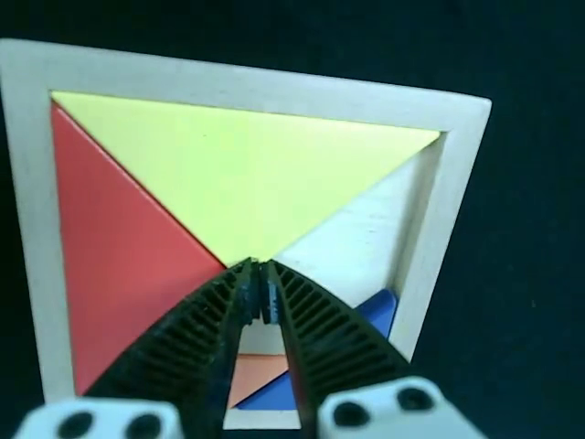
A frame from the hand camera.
[request] What distance is there between pixel <48, 294> and the red triangle at <118, 248> (inches)? Tell me briefly.
[reply] roughly 1.3 inches
[request] I'd like the distance from the camera to the red triangle at <118, 248>. (in inches) Tell me briefly.
[reply] Somewhere near 5.8 inches.
[request] Tell me the distance from the camera to pixel <47, 258>. (in inches) Tell me briefly.
[reply] Its depth is about 5.7 inches.
[request] Would the tray at <229, 77> be more than 7.1 inches from the camera in this shot? Answer yes or no.
[reply] no
